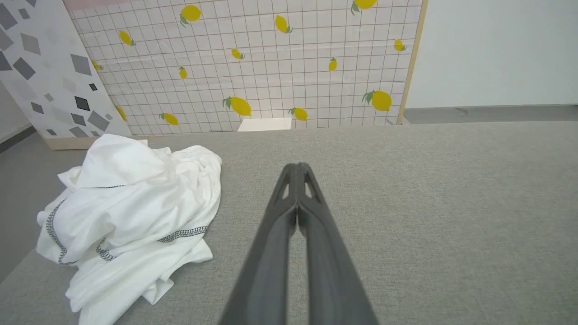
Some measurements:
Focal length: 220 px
Query: How far away does the point at 149,260 sit from the point where this was shot, in mm?
Result: Estimated at 211 mm.
Query: Can you tell me whether the point at 534,109 or the point at 487,182 is closer to the camera?
Result: The point at 487,182, I think.
Query: Determine the distance from the point at 487,182 to the point at 43,192. Answer in mm.
Result: It comes to 1503 mm.
Query: the depth at the point at 223,22, in mm?
Result: Somewhere near 768 mm.
Query: I need to know: is the point at 48,23 nearer the camera than the point at 43,192 is? Return a boolean.
Result: true
Query: how far is it the point at 534,109 to the point at 149,260
Answer in mm.
Result: Straight line: 1703 mm.
